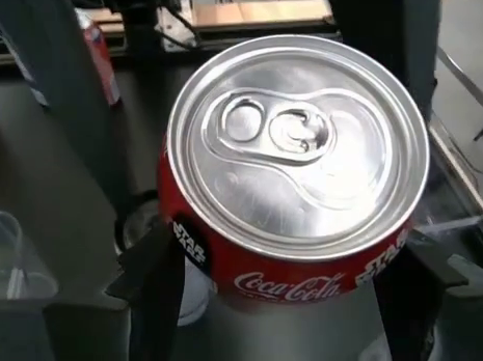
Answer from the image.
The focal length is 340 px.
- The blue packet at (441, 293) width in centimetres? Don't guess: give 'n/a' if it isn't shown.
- n/a
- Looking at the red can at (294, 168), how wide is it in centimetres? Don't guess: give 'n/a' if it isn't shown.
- 5.7 cm
